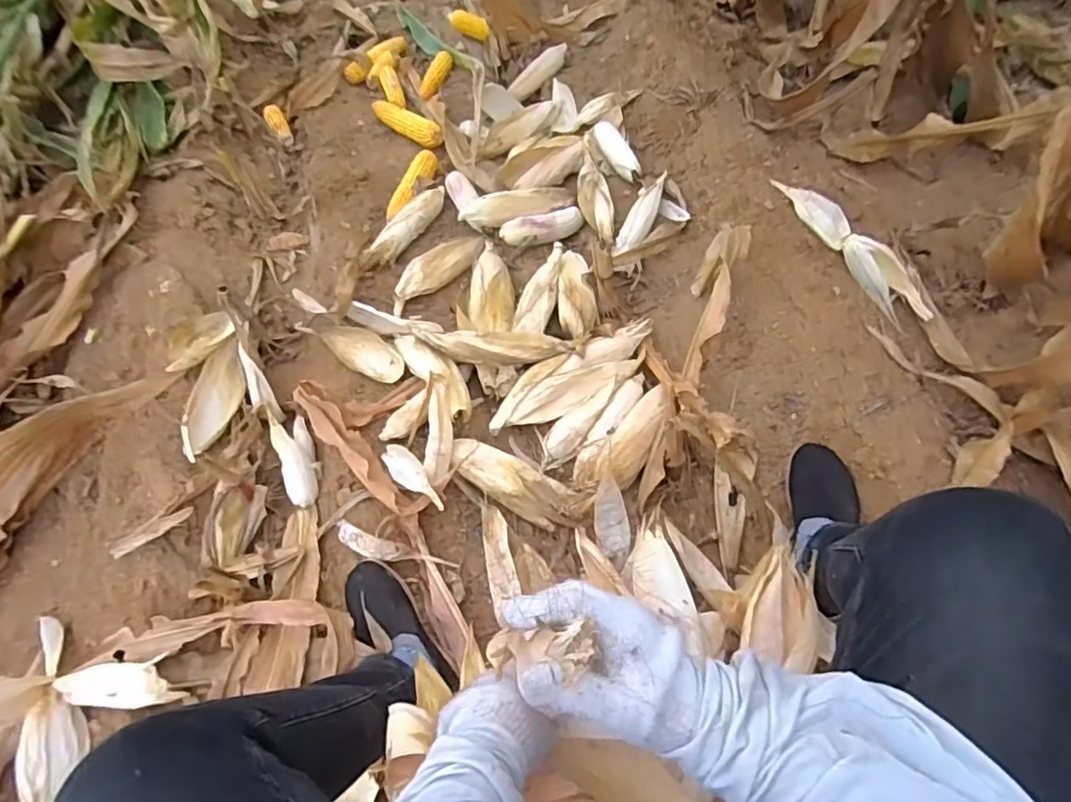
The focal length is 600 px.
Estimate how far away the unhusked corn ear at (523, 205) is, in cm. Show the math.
Endpoints: (461, 220), (563, 187)
Real size ≈ 22.2 cm
Size in the image = √((563 − 461)² + (220 − 187)²) = 107 px
Depth = focal length × real size ÷ size in the image = 600 × 22.2 ÷ 107 = 124.5 cm
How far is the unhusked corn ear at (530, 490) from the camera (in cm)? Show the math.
Endpoints: (452, 450), (584, 518)
Real size ≈ 23.6 cm
Size in the image = √((584 − 452)² + (518 − 450)²) = 148 px
Depth = focal length × real size ÷ size in the image = 600 × 23.6 ÷ 148 = 95.7 cm
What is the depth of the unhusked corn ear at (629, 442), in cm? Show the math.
Endpoints: (575, 485), (672, 397)
Real size ≈ 20.8 cm
Size in the image = √((672 − 575)² + (485 − 397)²) = 131 px
Depth = focal length × real size ÷ size in the image = 600 × 20.8 ÷ 131 = 95.3 cm
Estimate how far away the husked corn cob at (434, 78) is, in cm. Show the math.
Endpoints: (448, 52), (423, 99)
Real size ≈ 13.9 cm
Size in the image = √((448 − 423)² + (99 − 52)²) = 53 px
Depth = focal length × real size ÷ size in the image = 600 × 13.9 ÷ 53 = 157.4 cm
